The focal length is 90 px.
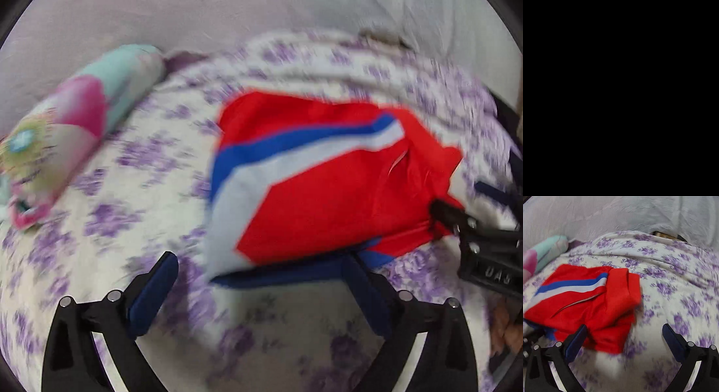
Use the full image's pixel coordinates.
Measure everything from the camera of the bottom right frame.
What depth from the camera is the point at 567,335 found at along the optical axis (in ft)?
0.348

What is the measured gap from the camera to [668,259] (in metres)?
0.259

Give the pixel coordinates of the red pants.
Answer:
(588,304)

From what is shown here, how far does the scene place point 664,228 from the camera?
301 millimetres

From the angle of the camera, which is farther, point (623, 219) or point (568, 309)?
point (623, 219)

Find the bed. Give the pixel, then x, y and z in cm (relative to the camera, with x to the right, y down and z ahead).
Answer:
(685,292), at (16.2, -0.5, 19.4)

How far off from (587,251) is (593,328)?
34.5 cm

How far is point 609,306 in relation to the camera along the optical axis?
119 millimetres

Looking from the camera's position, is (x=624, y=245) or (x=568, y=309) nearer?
(x=568, y=309)

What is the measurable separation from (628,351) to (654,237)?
0.381 metres

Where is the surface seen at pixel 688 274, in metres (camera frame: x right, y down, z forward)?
(0.217, -0.065, 0.236)

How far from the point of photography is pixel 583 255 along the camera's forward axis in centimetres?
33.9

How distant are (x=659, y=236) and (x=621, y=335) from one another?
42.2 cm

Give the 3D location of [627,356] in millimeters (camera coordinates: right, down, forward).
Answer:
(8, 80, 100)

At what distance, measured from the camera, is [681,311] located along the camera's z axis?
15.3cm

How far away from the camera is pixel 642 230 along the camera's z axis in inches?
13.04

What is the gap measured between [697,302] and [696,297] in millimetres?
18

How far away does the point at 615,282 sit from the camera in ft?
0.493

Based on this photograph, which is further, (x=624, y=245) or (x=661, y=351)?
(x=624, y=245)
